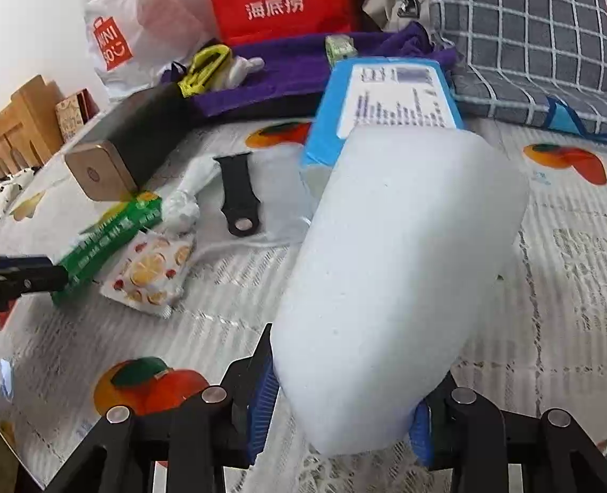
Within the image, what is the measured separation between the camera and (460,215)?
0.212 feet

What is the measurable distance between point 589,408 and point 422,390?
110 mm

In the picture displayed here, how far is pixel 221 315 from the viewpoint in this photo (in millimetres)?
172

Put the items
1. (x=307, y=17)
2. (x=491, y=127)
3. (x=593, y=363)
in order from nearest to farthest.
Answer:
(x=593, y=363) → (x=491, y=127) → (x=307, y=17)

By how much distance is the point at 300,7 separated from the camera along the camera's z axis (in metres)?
0.396

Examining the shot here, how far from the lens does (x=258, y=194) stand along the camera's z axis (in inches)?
9.27

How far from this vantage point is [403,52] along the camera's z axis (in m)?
0.326

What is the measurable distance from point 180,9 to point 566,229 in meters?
0.609

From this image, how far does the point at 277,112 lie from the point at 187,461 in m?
0.307

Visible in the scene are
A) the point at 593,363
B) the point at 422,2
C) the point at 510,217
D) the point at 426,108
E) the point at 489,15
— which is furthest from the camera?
the point at 422,2

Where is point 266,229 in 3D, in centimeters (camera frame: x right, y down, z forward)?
(-2.4, -1.1, 20.9)

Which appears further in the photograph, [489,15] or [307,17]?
[307,17]

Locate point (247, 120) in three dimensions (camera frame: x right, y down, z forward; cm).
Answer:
(-6.0, -13.0, 32.1)

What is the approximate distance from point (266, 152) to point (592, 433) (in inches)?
11.77

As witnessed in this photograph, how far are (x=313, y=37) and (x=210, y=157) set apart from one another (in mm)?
292

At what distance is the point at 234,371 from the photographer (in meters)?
0.091

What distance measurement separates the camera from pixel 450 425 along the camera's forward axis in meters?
0.065

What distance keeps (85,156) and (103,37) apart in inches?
13.84

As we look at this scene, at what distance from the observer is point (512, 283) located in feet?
0.485

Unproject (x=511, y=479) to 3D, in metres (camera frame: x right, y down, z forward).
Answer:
(0.081, 0.096, 0.087)

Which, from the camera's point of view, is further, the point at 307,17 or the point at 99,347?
the point at 307,17

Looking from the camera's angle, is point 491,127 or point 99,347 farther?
point 491,127

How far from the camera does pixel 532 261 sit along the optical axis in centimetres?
15.3
